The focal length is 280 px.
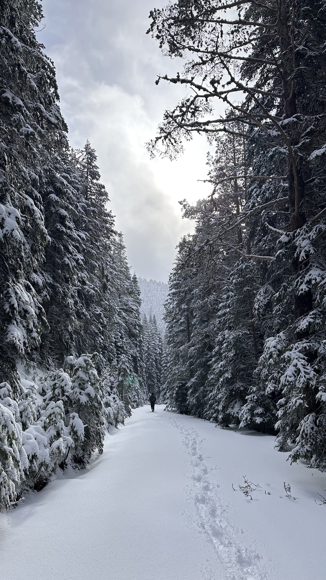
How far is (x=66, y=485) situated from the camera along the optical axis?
504 centimetres

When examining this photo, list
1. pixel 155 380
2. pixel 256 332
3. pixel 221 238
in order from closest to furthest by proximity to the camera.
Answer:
pixel 221 238 < pixel 256 332 < pixel 155 380

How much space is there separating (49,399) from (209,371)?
11928 millimetres

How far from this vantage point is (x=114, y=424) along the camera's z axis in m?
13.7

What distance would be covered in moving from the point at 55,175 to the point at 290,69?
840 centimetres

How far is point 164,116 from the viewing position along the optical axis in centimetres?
673

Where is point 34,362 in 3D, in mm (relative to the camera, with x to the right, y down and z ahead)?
(-4384, 2465, 9633)

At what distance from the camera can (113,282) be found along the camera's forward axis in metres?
23.1

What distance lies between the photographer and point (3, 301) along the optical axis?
611cm

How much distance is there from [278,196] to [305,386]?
6027mm

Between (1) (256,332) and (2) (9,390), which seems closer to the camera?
(2) (9,390)

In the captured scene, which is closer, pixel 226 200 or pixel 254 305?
pixel 254 305

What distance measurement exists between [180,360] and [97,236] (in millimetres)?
11934

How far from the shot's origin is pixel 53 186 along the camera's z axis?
11203mm

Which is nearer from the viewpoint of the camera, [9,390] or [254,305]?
[9,390]

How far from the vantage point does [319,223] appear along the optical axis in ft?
20.2

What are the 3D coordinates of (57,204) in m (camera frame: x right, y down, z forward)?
(-4.16, -3.39, 11.17)

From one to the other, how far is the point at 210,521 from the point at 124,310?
27468 mm

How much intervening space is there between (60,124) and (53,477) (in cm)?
922

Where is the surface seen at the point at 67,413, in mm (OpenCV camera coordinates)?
(-2252, 2919, 6684)

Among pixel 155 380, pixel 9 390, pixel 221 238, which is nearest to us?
pixel 9 390

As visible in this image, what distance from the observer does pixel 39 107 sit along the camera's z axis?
776cm

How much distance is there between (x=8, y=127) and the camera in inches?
271
